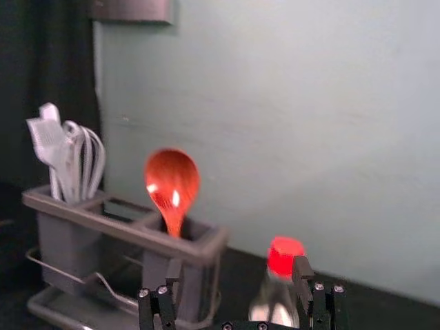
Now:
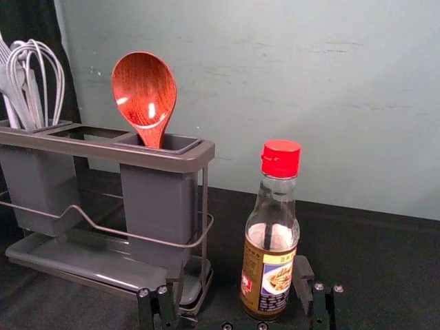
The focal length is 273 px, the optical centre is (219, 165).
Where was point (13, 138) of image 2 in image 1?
[55, 209]
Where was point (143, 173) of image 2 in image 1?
[164, 257]
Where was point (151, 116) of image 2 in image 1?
[175, 202]
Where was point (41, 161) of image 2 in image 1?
[74, 229]
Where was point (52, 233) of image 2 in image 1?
[72, 291]
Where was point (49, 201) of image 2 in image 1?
[75, 263]
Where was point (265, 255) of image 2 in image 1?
out of view
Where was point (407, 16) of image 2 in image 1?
[412, 98]
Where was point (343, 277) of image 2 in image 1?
out of view
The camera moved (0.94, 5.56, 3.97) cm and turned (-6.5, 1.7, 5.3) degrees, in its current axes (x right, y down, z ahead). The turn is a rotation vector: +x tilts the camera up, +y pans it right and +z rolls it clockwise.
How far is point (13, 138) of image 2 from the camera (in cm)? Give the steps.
In image 1: (55, 209)
Lens distortion: small
Corrected for the turn = (55, 209) rotated by (6.5, -1.7, -5.3) degrees = (50, 194)
Parallax in y = 194 - 138 = 56 px
Pixels from centre = 194 - 165 = 29 px
Depth = (focal length * move down - pixels from centre * move ahead) / parallax = (273 * 5.56 - 29 * 3.97) / 56 = (1517.88 - 115.13) / 56 = 1402.75 / 56 = 25.0 cm
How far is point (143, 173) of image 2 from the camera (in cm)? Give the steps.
In image 1: (164, 257)
Lens distortion: small
Corrected for the turn = (164, 257) rotated by (6.5, -1.7, -5.3) degrees = (165, 229)
Parallax in y = 229 - 173 = 56 px
Pixels from centre = 229 - 165 = 64 px
Depth = (focal length * move down - pixels from centre * move ahead) / parallax = (273 * 5.56 - 64 * 3.97) / 56 = (1517.88 - 254.08) / 56 = 1263.8 / 56 = 22.6 cm
